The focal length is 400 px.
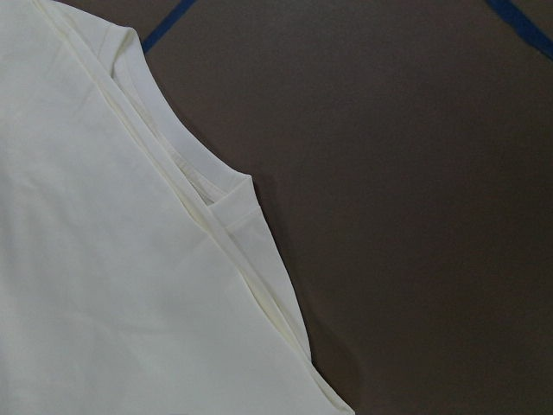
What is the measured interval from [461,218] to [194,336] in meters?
0.200

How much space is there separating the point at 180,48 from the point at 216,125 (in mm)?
70

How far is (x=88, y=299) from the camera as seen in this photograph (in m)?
0.332

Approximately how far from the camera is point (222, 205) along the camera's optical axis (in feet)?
0.951

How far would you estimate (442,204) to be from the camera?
0.791 feet

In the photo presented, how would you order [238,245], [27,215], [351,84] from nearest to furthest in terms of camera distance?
[351,84]
[238,245]
[27,215]

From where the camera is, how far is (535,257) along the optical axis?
0.731ft

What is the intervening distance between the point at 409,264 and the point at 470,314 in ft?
0.141

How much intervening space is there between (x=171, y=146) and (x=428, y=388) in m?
0.240

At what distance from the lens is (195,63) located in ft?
0.997

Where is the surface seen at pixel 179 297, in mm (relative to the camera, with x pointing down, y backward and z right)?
(69, -300, -74)

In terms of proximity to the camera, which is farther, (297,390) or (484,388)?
(297,390)

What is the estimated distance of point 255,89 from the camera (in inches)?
11.30

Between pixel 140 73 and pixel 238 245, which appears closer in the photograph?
pixel 238 245

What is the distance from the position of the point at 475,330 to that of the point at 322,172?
13.2cm

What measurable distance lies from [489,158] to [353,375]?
0.513 feet

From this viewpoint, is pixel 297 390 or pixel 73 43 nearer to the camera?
pixel 297 390

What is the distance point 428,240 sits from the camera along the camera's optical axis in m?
0.243

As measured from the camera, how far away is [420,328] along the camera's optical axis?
0.794 feet

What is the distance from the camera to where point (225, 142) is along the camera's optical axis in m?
0.293

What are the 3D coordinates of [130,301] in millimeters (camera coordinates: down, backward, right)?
(75, -317, -117)

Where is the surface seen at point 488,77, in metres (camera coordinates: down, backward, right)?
(-0.076, -0.236, 0.125)

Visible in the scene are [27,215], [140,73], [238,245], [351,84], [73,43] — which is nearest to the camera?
[351,84]
